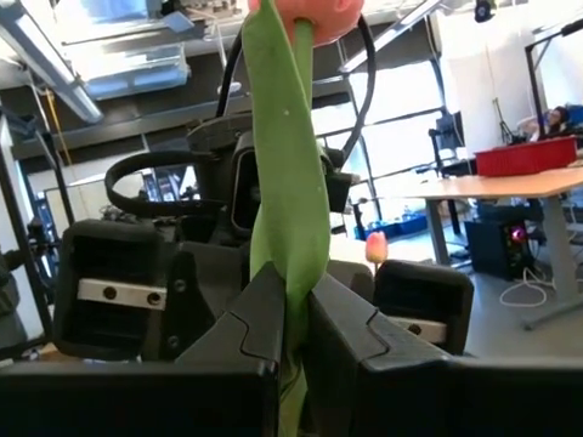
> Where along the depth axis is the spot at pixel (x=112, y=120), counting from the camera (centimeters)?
About 449 centimetres
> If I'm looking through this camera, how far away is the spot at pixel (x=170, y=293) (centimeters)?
About 16 centimetres
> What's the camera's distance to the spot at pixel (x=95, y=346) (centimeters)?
About 17 centimetres
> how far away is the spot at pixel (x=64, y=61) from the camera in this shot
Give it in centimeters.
About 307 centimetres
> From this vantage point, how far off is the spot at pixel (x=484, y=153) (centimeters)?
About 320 centimetres
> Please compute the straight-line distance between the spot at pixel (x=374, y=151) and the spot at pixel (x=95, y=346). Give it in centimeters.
About 490 centimetres
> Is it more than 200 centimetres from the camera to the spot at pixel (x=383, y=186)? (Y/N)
Y
